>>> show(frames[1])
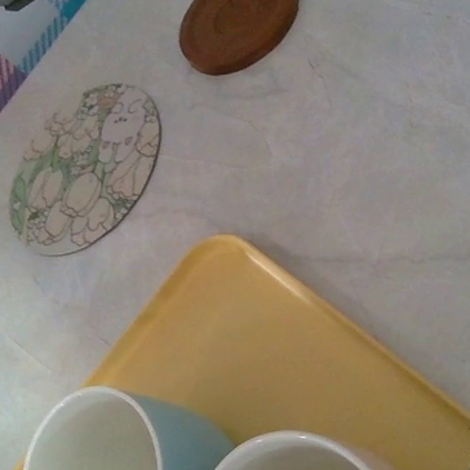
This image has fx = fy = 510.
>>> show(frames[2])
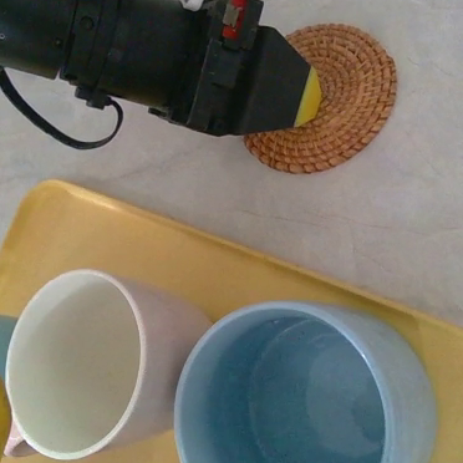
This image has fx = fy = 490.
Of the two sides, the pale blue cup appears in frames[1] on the left.
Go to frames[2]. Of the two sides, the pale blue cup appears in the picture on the right.
